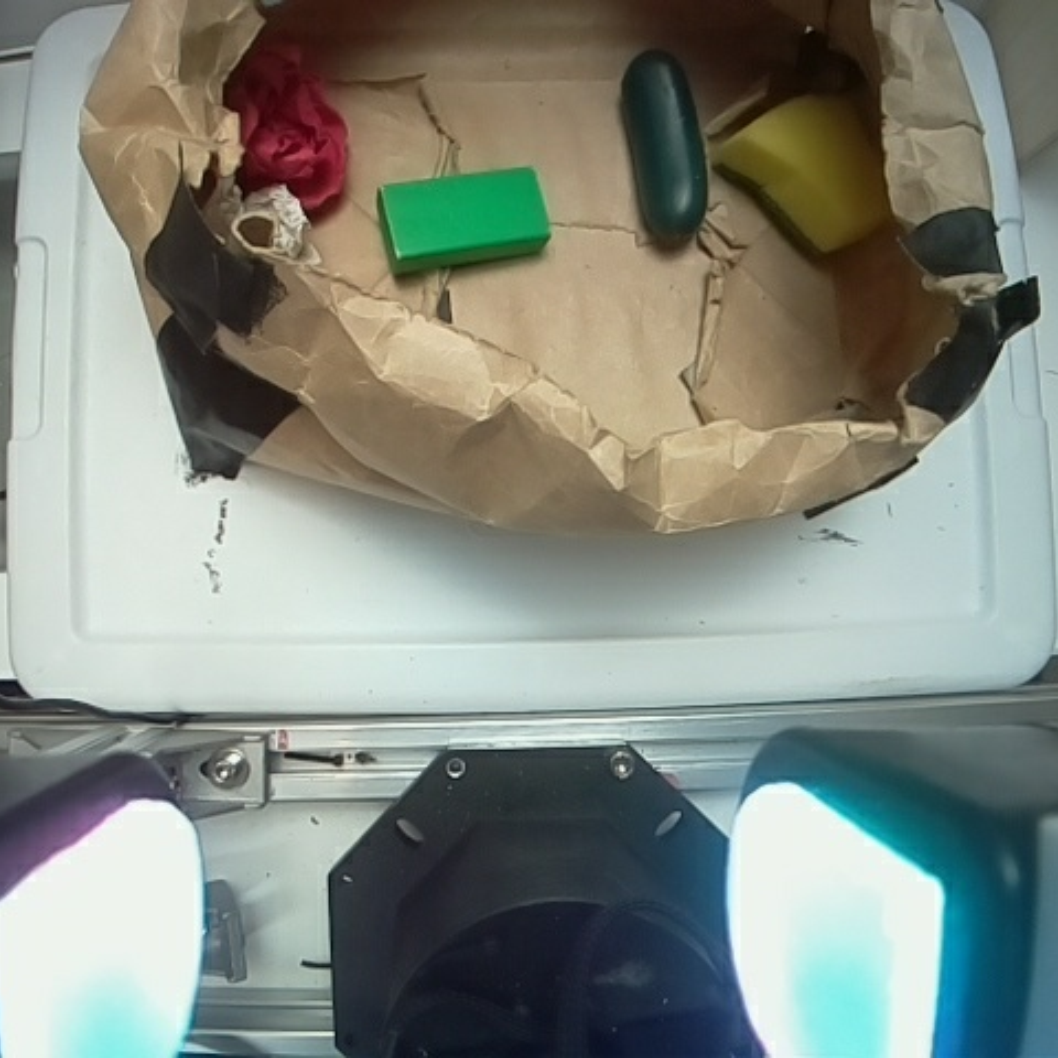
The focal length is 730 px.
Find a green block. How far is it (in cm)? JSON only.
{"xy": [468, 219], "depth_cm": 26.4}
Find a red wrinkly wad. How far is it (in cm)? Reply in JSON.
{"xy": [292, 131], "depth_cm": 24.8}
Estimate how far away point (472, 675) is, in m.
0.266
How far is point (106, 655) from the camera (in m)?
0.269
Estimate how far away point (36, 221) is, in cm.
27.8
